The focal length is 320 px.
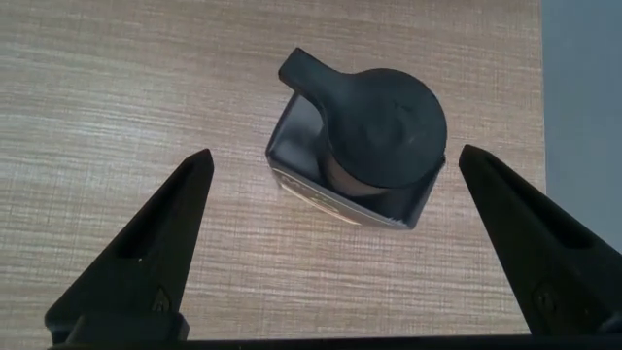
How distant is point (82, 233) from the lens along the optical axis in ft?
0.649

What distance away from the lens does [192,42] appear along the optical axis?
219mm

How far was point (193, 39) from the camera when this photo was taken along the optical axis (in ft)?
0.720

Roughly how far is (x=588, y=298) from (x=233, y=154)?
188mm

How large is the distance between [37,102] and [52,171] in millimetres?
47

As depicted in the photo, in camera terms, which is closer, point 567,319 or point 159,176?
point 567,319

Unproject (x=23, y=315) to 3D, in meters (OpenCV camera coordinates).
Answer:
(-0.174, 0.086, 0.190)

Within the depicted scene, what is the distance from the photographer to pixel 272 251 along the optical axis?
20.6 cm

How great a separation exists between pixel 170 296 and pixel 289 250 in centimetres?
12.8

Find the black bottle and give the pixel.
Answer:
(374, 146)

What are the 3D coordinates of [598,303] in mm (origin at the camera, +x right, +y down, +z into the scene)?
(58, 26, 63)

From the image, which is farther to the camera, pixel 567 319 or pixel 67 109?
pixel 67 109

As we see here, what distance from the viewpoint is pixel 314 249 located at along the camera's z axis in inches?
8.18

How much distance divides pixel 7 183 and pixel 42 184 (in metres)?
0.020

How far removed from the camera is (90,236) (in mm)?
198

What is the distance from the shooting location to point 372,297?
0.676 ft

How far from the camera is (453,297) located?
0.209m
